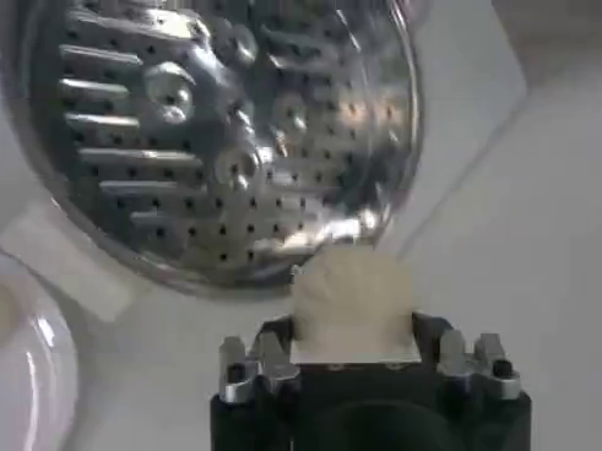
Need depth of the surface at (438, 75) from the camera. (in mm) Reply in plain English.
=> The z-distance from the camera to the surface at (438, 75) is 645 mm.
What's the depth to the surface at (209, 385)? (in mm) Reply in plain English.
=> By my estimate, the surface at (209, 385) is 485 mm from the camera.
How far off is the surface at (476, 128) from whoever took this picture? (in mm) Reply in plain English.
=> The camera is separated from the surface at (476, 128) by 690 mm.
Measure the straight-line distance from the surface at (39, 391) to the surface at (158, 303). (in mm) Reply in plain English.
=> The distance from the surface at (39, 391) to the surface at (158, 303) is 132 mm.
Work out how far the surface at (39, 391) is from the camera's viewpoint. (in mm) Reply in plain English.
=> The camera is separated from the surface at (39, 391) by 404 mm.
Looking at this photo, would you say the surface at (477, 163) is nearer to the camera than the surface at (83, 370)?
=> no
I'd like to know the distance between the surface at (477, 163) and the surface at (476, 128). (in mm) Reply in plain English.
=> The actual distance between the surface at (477, 163) and the surface at (476, 128) is close to 68 mm.
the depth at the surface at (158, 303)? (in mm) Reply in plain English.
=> The surface at (158, 303) sits 458 mm from the camera.
